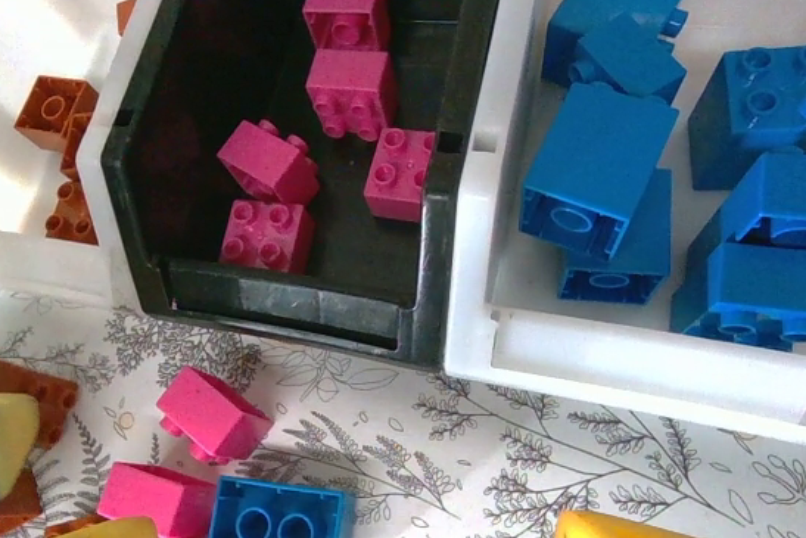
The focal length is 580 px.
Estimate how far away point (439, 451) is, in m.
0.217
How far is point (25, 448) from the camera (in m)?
0.219
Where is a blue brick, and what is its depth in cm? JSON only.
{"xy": [756, 105], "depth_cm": 18.3}
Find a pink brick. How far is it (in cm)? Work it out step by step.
Position in the image: (351, 83)
Opposite edges: (310, 95), (397, 95)
Span in pixels = 397 − 310 = 87 px
True span ≈ 3.8 cm
Distance from the camera = focal length × true span / span in pixels = 580 × 3.8 / 87 = 25.3 cm
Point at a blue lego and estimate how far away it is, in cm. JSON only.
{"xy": [276, 531], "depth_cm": 20.4}
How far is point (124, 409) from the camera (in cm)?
25.4
